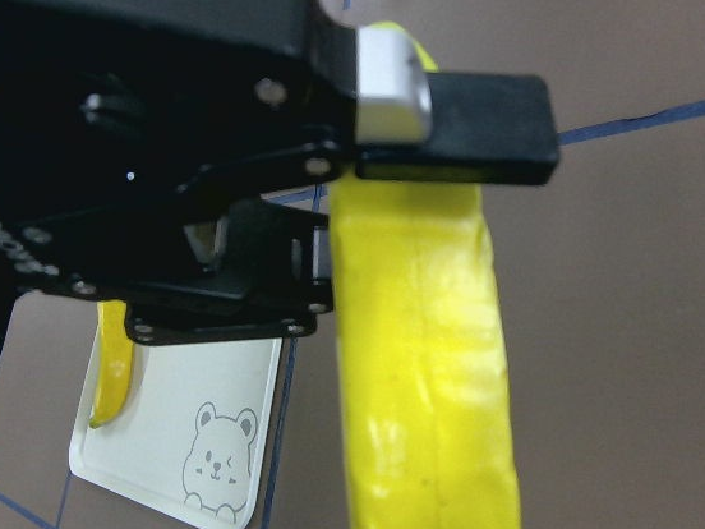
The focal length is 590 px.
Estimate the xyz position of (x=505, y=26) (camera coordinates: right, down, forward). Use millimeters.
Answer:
(120, -188, 461)

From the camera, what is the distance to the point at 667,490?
0.989 ft

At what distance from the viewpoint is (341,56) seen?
0.276ft

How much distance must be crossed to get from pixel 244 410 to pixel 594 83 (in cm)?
40.3

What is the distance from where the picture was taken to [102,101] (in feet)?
0.279

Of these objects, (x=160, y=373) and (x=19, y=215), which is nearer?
(x=19, y=215)

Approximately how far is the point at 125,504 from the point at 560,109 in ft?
1.952

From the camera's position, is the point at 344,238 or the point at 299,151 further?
the point at 344,238

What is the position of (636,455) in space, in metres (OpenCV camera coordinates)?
(0.155, 0.104, 0.316)

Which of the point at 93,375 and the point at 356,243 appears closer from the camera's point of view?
the point at 356,243

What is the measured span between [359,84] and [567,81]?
14.57 inches

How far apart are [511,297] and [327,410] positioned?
0.184 meters

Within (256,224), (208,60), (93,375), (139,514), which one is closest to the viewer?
(208,60)

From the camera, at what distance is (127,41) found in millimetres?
74

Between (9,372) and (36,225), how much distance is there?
3.468 feet

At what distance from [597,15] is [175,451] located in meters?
0.550

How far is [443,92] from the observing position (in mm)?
104

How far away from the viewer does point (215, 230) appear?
15.2 cm

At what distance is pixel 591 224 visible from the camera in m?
0.368

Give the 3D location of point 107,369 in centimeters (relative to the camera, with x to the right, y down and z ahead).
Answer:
(-28.8, 12.4, 70.6)

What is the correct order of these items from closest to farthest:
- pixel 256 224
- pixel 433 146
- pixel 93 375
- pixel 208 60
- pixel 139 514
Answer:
pixel 208 60, pixel 433 146, pixel 256 224, pixel 139 514, pixel 93 375

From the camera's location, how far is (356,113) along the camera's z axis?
0.288ft

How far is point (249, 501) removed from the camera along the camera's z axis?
1.664ft
